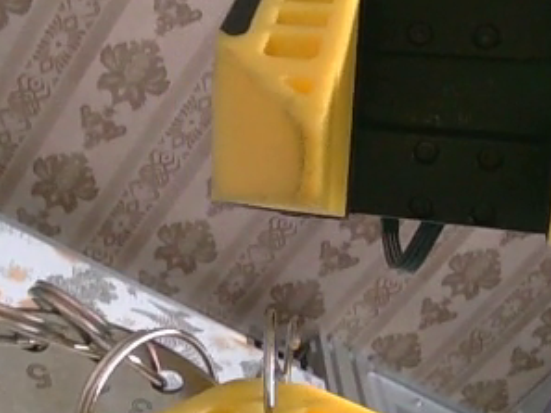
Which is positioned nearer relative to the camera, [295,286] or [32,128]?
[32,128]

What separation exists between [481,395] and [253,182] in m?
0.843

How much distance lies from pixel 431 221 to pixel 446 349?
0.702m

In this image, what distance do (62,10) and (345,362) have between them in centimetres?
47.7

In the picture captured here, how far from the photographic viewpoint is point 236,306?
2.632 feet

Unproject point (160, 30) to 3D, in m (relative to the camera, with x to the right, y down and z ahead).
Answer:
(-0.104, -0.158, 0.638)

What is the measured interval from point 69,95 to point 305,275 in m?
0.311

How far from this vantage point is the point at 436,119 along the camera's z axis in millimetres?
184

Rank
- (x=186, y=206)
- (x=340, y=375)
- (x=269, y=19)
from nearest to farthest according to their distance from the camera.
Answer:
(x=269, y=19), (x=186, y=206), (x=340, y=375)

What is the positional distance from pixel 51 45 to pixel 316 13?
21.44 inches

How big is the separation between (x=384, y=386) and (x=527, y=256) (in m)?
0.212

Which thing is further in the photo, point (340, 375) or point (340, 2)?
point (340, 375)

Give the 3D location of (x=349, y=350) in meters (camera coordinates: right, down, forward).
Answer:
(0.084, 0.163, 0.838)

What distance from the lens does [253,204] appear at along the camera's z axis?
0.131 metres

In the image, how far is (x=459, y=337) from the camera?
0.849 meters

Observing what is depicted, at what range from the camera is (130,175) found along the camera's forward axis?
711 millimetres

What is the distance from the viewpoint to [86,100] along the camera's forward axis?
2.188 ft

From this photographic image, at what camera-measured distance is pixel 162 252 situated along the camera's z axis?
0.761 metres

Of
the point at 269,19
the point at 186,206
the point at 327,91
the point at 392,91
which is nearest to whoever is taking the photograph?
the point at 327,91

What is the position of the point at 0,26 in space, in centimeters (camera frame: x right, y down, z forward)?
(-24.5, -16.0, 62.5)

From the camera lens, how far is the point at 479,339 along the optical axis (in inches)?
33.57

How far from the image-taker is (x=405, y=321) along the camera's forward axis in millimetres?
830

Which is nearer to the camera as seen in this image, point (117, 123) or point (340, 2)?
point (340, 2)
